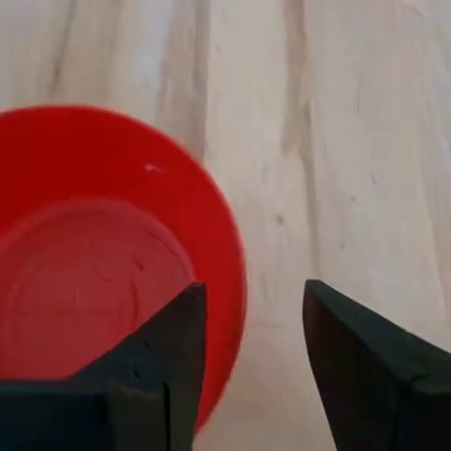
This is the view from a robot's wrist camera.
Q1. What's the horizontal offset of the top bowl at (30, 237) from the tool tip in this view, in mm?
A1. 84 millimeters to the left

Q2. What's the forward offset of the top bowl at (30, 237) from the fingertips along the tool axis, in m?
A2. Approximately 0.055 meters

